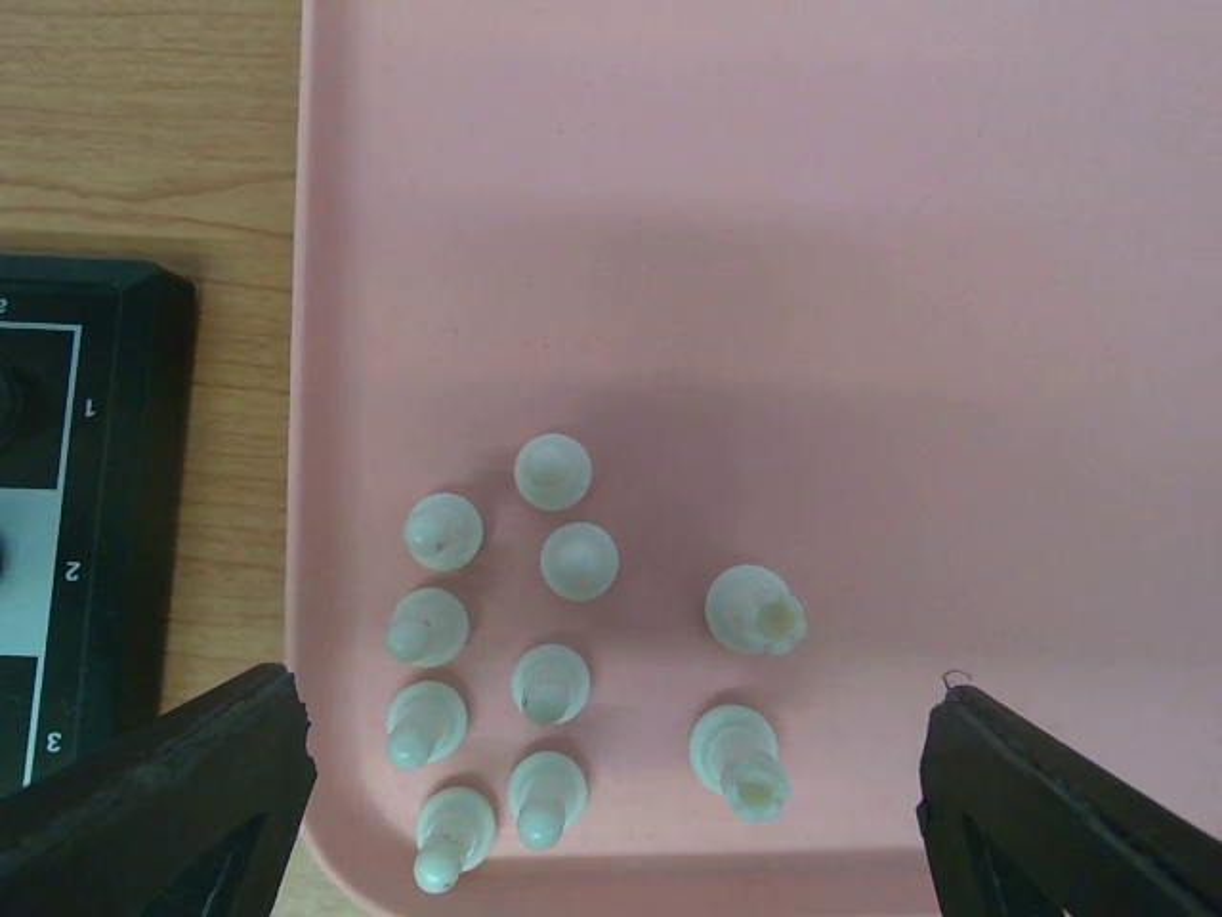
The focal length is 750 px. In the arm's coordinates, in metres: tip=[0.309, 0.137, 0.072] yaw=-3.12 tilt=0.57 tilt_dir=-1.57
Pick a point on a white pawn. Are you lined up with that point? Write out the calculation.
White pawn: pixel (455, 826)
Spot straight below the gripper: (617, 656)
Offset right in the picture ≈ -0.031 m
Offset up in the picture ≈ -0.030 m
Picture right, in the arm's axes = (cos(yaw), sin(yaw)) = (cos(-3.12), sin(-3.12)) = (-1.000, -0.022)
Picture up, in the arm's axes = (-sin(yaw), cos(yaw)) = (0.022, -1.000)
Move = offset right × picture right + offset up × picture up = -0.031 × (-1.000, -0.022) + (-0.030) × (0.022, -1.000) = (0.030, 0.031) m
Goal = tip + move = (0.309, 0.137) + (0.030, 0.031) = (0.339, 0.168) m
Distance to move = √(0.030² + 0.031²) = 0.043 m
Lined up (within 0.02 m)? 0.043 ≥ 0.02, so no
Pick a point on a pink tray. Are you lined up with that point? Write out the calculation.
Pink tray: pixel (854, 276)
Spot straight below the gripper: (617, 656)
Offset right in the picture ≈ 0.051 m
Offset up in the picture ≈ 0.082 m
Picture right, in the arm's axes = (cos(yaw), sin(yaw)) = (cos(-3.12), sin(-3.12)) = (-1.000, -0.022)
Picture up, in the arm's axes = (-sin(yaw), cos(yaw)) = (0.022, -1.000)
Move = offset right × picture right + offset up × picture up = 0.051 × (-1.000, -0.022) + 0.082 × (0.022, -1.000) = (-0.049, -0.083) m
Goal = tip + move = (0.309, 0.137) + (-0.049, -0.083) = (0.260, 0.054) m
Distance to move = √((-0.049)² + (-0.083)²) = 0.096 m
Lined up (within 0.02 m)? 0.096 ≥ 0.02, so no
